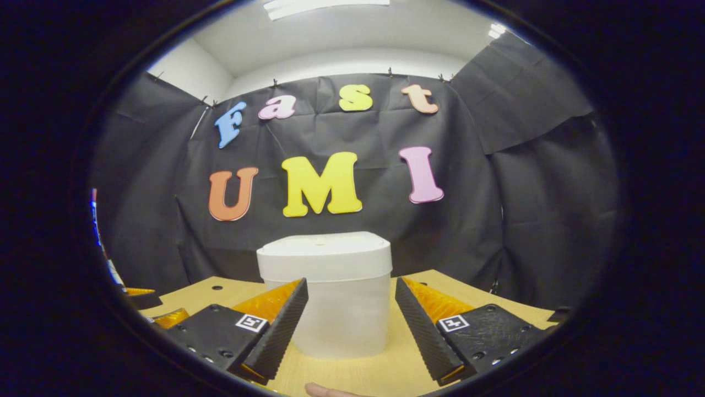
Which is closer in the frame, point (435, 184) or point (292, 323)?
point (292, 323)

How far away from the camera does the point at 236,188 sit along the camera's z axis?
729 mm

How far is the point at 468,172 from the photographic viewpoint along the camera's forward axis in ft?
2.457

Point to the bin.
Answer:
(335, 298)

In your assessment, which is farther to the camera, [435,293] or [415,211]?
[415,211]

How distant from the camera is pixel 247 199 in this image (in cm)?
72.4

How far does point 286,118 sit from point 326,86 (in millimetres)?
367

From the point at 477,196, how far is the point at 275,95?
53.62 inches

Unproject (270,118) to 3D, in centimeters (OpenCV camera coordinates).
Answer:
(-47.2, -55.2, 80.3)

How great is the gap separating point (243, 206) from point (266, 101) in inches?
29.92

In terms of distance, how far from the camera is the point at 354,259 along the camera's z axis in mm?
207

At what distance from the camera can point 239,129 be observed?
2.572 ft

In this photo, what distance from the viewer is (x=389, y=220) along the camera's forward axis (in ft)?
2.402

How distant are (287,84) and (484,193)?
1424 millimetres

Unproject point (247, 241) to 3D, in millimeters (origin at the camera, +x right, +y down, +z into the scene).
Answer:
(-490, 197, 691)

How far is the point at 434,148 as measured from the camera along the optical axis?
0.761m

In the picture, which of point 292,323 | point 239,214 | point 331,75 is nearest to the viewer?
point 292,323

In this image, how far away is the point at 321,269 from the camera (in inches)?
7.93
